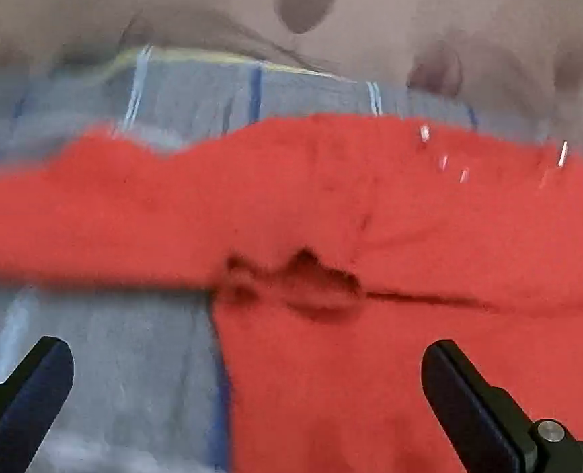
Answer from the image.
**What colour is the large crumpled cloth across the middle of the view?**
Red

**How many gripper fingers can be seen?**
Two gripper fingers can be seen.

**How far off is the spot at (170, 279) from whoever took this picture in cm? Reply in plain English.**
From the viewpoint of this photo, the spot at (170, 279) is 18.7cm away.

**Length of the straight line joining the grey plaid bedsheet located at (82, 355) and the spot at (318, 175) in cm? Reply in plain English.**
The direct distance between the grey plaid bedsheet located at (82, 355) and the spot at (318, 175) works out to 17.4cm.

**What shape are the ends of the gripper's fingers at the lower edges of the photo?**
They have rounded ends.

